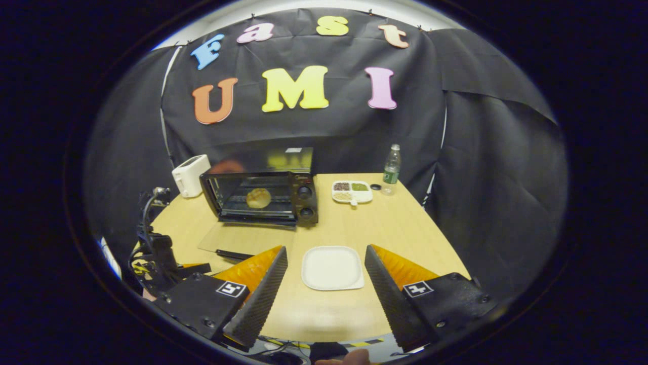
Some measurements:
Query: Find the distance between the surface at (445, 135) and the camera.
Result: 74.8 centimetres
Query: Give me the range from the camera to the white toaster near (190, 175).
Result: 53.3 centimetres
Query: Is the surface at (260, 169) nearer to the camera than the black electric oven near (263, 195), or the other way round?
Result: The surface at (260, 169)
